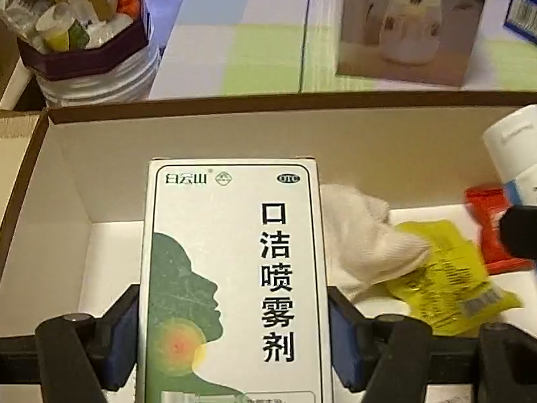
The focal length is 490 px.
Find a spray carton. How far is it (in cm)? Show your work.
Pixel: (235, 293)
Edges: (140, 297), (326, 295)
Size in the image = sqrt((326 - 140)^2 + (297 - 295)^2) = 186 px
Actual size: about 4.7 cm
Depth = focal length * actual size / size in the image = 490 * 4.7 / 186 = 12.4 cm
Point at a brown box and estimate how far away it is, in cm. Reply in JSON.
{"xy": [10, 213], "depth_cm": 22.8}
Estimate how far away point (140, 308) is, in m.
0.12
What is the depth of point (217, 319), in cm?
11.6
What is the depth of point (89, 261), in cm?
32.8
